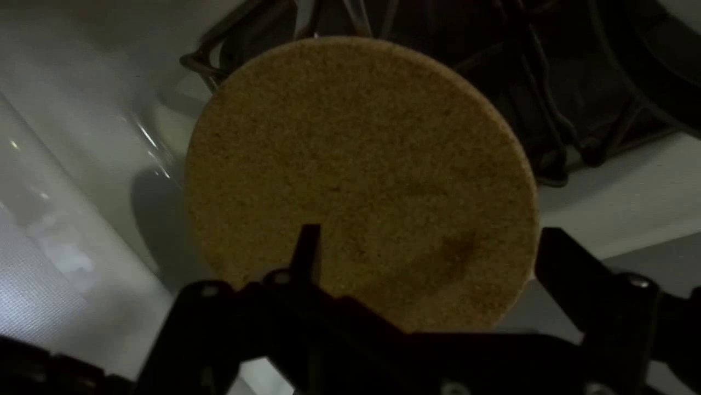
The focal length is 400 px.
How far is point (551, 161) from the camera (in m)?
0.291
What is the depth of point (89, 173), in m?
0.320
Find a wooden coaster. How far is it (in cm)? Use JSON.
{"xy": [351, 140], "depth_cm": 18.4}
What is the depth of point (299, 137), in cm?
19.0
